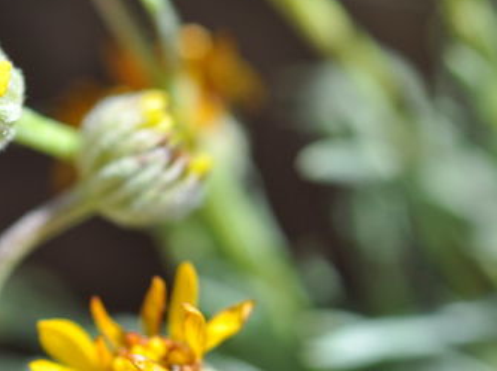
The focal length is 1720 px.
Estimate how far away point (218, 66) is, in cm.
16.4
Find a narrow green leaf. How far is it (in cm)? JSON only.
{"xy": [154, 8], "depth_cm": 13.0}
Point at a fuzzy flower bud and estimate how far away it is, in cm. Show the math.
Location: (138, 161)
Endpoints: (105, 100), (169, 219)
Size in the image = √((169 − 105)² + (219 − 100)²) = 135 px
Real size ≈ 1.0 cm
Depth = focal length × real size / size in the image = 1720 × 1.0 / 135 = 12.7 cm
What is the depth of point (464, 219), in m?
0.162
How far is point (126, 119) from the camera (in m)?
0.129
